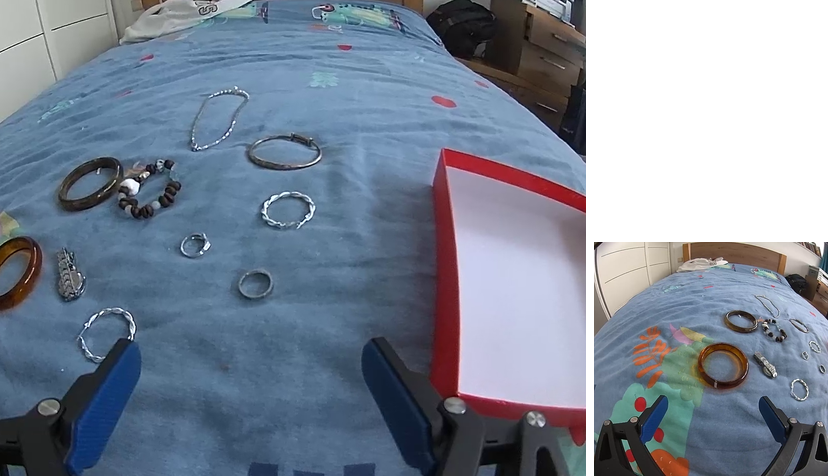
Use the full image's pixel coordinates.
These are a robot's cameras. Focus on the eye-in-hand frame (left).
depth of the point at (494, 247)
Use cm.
Depth: 21.7 centimeters.
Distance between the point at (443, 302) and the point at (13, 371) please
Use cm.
About 27.6 centimeters apart.
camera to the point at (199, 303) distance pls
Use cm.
Roughly 18.1 centimeters from the viewpoint.
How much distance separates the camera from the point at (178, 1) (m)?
I'd say 1.112 meters.
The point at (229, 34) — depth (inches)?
The depth is 34.6 inches.
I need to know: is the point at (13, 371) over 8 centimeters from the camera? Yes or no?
yes
